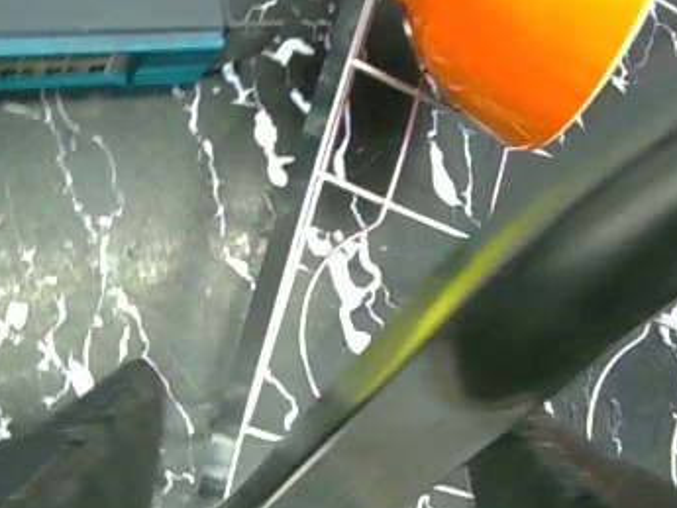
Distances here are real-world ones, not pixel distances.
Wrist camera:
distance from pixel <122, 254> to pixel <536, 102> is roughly 14.5cm
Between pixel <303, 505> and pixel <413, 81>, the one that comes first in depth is pixel <303, 505>.
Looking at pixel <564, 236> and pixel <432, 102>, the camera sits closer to pixel <564, 236>.
